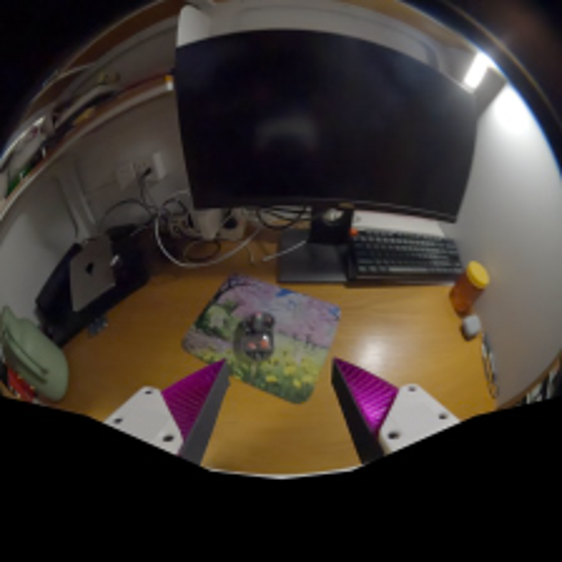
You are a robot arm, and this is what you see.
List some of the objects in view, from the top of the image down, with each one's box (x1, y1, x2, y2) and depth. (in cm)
white wall outlet: [133, 153, 166, 186]; 48.9 cm
white wall outlet: [115, 163, 135, 191]; 49.0 cm
black keyboard: [349, 231, 464, 284]; 46.3 cm
colorful floral mouse pad: [183, 276, 341, 404]; 41.6 cm
computer mouse: [236, 311, 276, 361]; 36.8 cm

